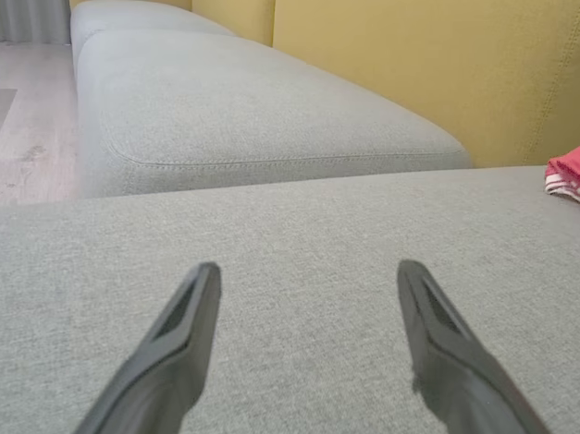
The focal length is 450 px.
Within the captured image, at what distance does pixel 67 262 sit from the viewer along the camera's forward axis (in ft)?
0.78

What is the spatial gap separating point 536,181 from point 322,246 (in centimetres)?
30.3

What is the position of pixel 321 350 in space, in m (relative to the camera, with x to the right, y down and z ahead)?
(0.014, 0.057, 0.191)

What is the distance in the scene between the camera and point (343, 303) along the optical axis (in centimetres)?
22.1

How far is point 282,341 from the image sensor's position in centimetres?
19.4

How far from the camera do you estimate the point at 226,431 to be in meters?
0.15

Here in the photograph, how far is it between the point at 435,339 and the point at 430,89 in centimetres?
83.6

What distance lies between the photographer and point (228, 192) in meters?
0.37

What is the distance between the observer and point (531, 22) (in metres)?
0.65

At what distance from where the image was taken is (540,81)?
2.124 ft

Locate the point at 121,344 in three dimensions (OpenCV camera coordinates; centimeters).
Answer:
(-6.9, 5.3, 18.6)

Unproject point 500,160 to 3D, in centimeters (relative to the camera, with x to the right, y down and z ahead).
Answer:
(33.8, -9.1, 71.4)

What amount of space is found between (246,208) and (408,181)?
0.568 ft

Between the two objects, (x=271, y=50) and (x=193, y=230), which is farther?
(x=271, y=50)

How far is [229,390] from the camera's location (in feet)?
0.56

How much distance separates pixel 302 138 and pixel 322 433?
472 mm

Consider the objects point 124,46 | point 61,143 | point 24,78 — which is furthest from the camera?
point 24,78

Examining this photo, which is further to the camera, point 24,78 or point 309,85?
point 24,78

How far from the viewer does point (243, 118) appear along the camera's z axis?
605 mm

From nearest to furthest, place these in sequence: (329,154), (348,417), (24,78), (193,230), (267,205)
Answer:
(348,417) → (193,230) → (267,205) → (329,154) → (24,78)

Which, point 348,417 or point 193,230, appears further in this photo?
point 193,230

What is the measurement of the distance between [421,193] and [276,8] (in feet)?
4.27

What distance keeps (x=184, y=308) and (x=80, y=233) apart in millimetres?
212
